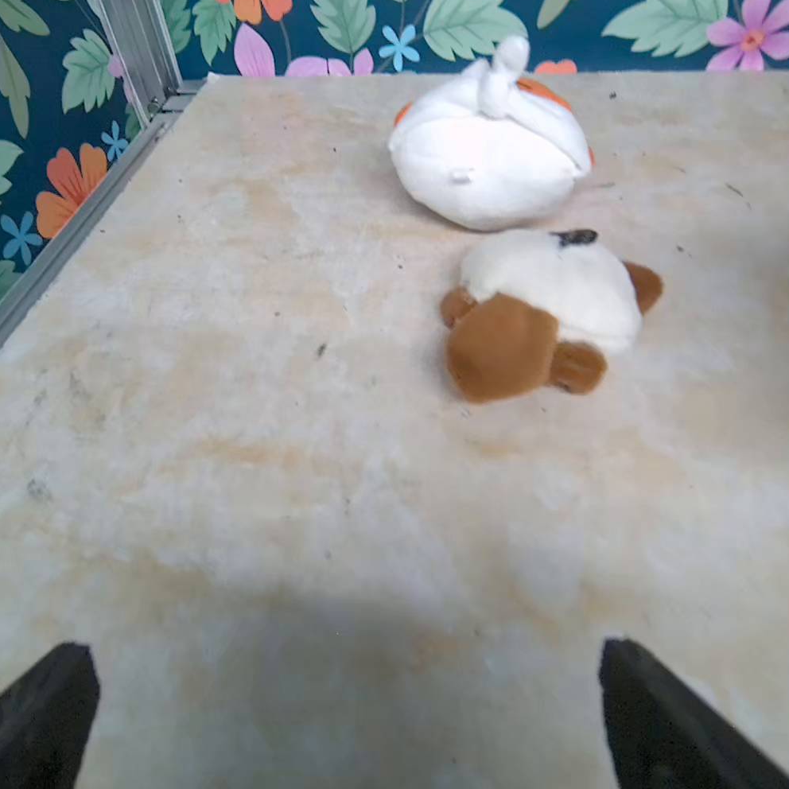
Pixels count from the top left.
Measured from the fingertips in the gripper frame, the plush toy at 547,305 lies 3.0 inches right, 0.5 inches up and 5.4 inches forward.
